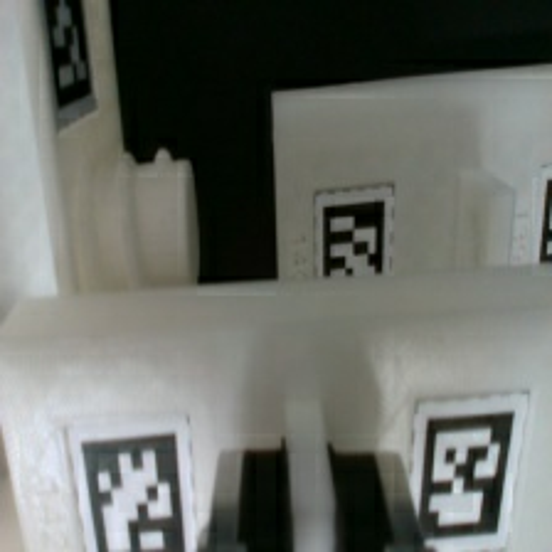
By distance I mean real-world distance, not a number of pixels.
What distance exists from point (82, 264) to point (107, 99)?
0.120 feet

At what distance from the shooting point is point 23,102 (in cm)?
8.1

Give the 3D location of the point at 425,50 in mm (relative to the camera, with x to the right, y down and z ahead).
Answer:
(48, -41, 130)

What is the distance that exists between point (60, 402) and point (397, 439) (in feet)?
0.214

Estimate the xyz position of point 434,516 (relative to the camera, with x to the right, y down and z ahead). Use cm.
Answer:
(3.2, 2.9, 8.2)

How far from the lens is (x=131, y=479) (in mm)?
78

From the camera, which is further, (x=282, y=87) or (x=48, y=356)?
(x=282, y=87)

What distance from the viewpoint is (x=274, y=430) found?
76 millimetres

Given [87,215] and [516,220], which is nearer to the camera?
[87,215]

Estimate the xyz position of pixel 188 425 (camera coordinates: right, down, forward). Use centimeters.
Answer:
(-1.8, 1.7, 7.6)

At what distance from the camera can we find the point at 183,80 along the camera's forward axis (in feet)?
0.416

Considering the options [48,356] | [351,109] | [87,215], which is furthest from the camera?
[351,109]

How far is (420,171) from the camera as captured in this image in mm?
125

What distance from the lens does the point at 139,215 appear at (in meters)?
0.096

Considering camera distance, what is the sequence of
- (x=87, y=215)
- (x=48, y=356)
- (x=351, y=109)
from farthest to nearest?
1. (x=351, y=109)
2. (x=87, y=215)
3. (x=48, y=356)

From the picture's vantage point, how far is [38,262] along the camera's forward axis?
0.087 metres

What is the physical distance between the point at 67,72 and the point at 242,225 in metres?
0.061

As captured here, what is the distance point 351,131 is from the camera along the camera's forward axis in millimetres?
122

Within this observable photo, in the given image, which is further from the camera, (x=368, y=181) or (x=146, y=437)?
(x=368, y=181)

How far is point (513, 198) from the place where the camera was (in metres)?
0.110

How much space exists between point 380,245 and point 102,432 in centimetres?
8.9

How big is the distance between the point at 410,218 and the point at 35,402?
107 mm
